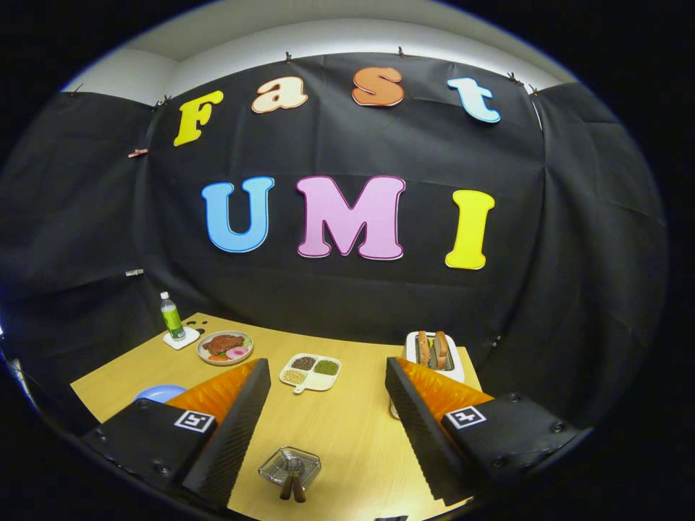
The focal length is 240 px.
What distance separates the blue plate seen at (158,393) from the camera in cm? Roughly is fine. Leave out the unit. 38
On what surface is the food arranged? A light wooden table
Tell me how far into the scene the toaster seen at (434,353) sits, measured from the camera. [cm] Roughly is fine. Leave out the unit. 48
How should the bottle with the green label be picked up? Grasp it gently around the middle and keep it upright while lifting.
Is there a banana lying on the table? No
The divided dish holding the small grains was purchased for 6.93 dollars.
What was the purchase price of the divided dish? 6.93 dollars
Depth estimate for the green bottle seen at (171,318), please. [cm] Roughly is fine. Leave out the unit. 69
